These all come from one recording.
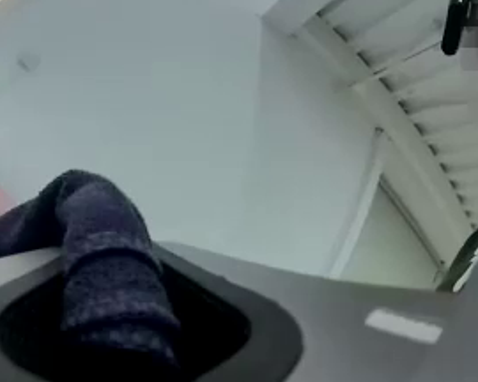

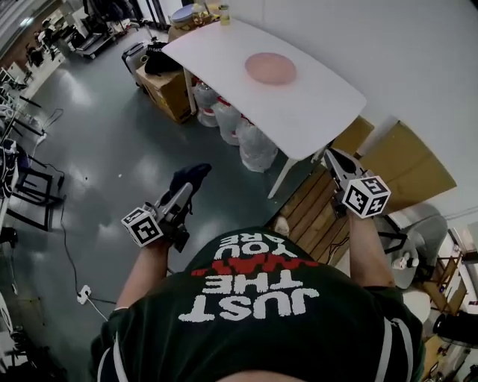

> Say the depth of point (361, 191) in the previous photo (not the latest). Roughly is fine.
Roughly 6 ft
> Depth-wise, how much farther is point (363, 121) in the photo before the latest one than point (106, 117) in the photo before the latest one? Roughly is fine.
Roughly 3 ft
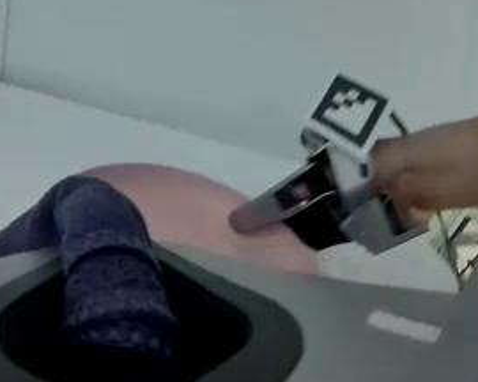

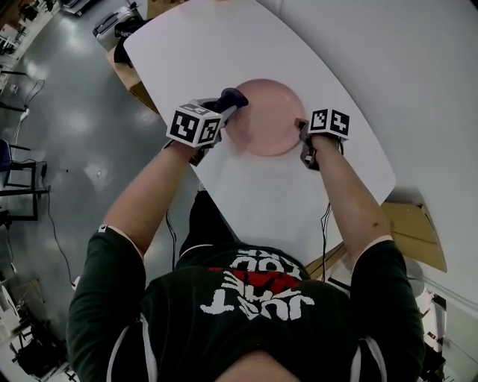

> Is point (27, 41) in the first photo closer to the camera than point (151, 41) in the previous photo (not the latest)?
No
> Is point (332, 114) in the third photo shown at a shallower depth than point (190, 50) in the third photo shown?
Yes
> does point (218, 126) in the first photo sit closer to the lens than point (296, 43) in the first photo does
Yes
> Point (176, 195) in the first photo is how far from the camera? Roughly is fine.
Roughly 4 ft
